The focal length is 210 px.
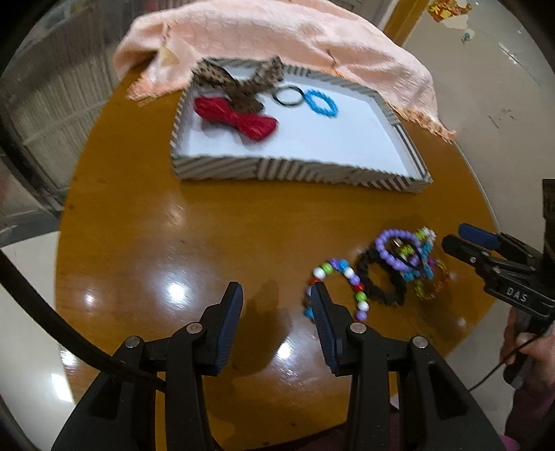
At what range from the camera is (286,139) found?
0.242 metres

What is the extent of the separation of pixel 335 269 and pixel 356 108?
11.92 inches

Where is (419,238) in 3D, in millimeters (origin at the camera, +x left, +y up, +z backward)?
(-182, -7, -232)

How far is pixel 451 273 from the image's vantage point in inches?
9.24

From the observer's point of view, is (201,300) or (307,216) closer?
(201,300)

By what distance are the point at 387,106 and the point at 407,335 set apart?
37.0cm

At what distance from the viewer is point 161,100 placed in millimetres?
235

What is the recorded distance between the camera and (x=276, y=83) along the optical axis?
0.270m

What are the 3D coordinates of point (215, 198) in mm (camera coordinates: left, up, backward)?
(60, 33, -196)

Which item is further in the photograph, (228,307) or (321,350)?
(321,350)

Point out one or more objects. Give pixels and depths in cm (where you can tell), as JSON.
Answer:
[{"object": "pink fringed cloth", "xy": [278, 35]}, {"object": "round wooden table", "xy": [156, 226], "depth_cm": 17.2}, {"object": "red bow", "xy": [239, 118], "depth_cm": 21.4}, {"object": "striped tray", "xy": [298, 172], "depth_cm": 20.2}, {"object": "multicolour bead bracelet", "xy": [347, 274]}, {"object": "purple bead bracelet", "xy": [382, 248]}]

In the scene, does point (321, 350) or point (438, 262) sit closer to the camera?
point (321, 350)

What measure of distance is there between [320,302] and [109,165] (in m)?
0.259

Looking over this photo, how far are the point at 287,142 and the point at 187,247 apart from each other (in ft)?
0.544

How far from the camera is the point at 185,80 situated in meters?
0.254

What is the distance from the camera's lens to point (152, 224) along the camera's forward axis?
0.172m

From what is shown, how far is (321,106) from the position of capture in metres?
0.292

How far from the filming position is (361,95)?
1.083 feet
